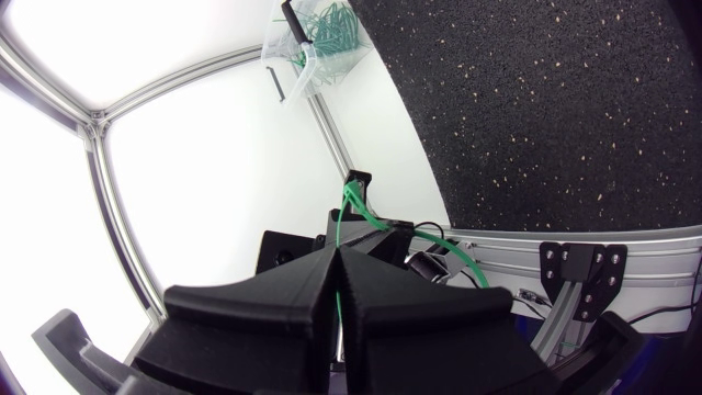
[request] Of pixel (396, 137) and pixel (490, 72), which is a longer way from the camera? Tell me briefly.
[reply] That would be pixel (396, 137).
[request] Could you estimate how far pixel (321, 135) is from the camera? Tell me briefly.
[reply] Roughly 82.7cm.
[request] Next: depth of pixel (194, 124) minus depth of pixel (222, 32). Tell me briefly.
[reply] It's 10.1cm farther away.
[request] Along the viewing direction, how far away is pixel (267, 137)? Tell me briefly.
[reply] 75.6cm.
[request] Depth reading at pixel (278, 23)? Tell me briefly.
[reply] I'd say 46.8cm.
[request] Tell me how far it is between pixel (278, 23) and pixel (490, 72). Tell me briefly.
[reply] approx 45.2cm
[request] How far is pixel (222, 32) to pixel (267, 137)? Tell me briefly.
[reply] My estimate is 36.8cm.
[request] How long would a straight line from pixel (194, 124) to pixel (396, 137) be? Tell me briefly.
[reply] Somewhere around 59.8cm.
